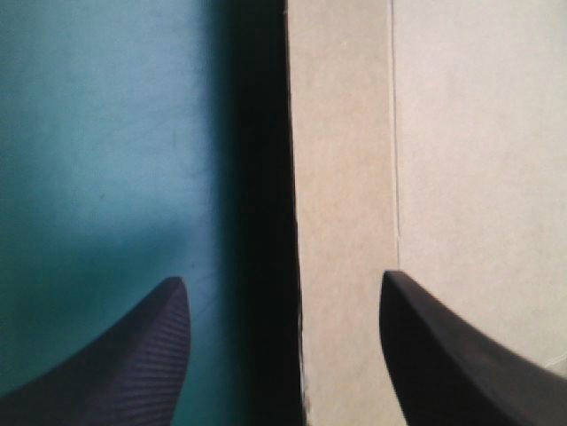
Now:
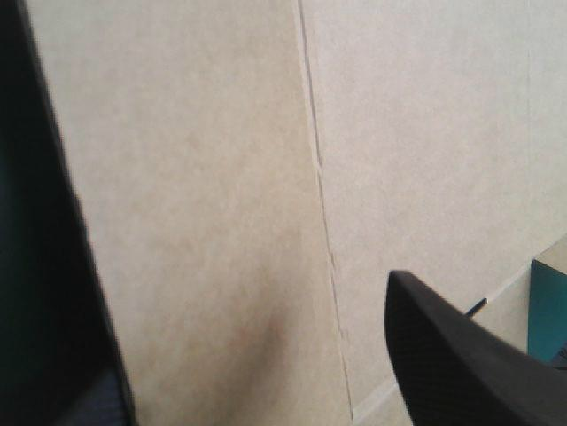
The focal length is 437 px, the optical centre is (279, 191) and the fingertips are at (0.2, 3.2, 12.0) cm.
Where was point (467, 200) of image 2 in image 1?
[513, 281]
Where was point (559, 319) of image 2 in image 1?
out of view
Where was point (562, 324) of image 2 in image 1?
out of view
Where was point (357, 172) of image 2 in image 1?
[424, 244]
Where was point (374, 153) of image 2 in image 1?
[438, 232]
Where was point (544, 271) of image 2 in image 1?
out of view
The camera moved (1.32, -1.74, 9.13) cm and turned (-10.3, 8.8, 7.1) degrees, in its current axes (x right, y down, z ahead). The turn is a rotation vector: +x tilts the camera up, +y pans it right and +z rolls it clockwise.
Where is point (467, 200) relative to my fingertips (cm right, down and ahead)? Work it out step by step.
Same point in image 1: (513, 281)
Lens distortion: small, but there's too little parallax to triangulate reliably
Depth by eye ≈ 24.2 cm
Right of the camera = (x - centre x) · depth / focal length = (467 - 279) · 24.2 / 437 = 10.4 cm
Down from the camera = (y - centre y) · depth / focal length = (200 - 191) · 24.2 / 437 = 0.5 cm
From the fingertips = (right, down, depth) - fingertips = (10.4, 0.5, 24.2) - (0.2, 3.2, 12.0) = (10.2, -2.7, 12.2) cm
Between the fingers? no
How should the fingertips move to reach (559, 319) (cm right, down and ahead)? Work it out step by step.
Same point in image 1: out of view, so can't triangulate
Depth by eye ≈ 29.9 cm
Right of the camera ≈ 18.9 cm
Down from the camera ≈ 8.6 cm
From the fingertips = (right, down, depth) - fingertips = (18.9, 8.6, 29.9) - (0.2, 3.2, 12.0) = (18.7, 5.4, 17.9) cm
Between the fingers? no
